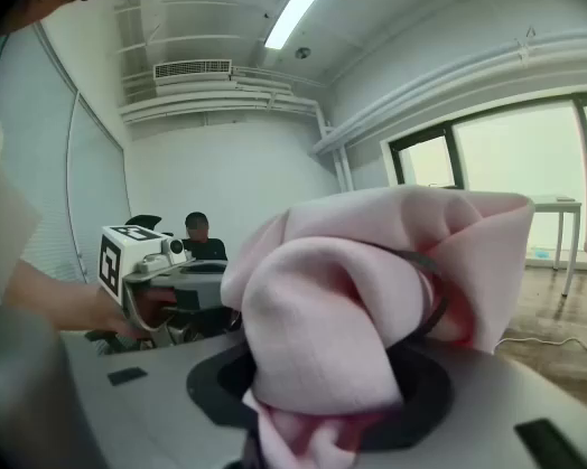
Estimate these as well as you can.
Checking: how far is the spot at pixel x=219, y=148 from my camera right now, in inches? 90.8 inches
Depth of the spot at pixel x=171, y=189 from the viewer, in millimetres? 2067 millimetres
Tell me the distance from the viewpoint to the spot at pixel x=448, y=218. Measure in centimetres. 6.3 centimetres
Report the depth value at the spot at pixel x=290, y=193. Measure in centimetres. 277.7 centimetres
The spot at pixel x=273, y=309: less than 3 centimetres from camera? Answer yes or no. no
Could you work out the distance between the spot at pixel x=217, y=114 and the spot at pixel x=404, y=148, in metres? 2.908 metres
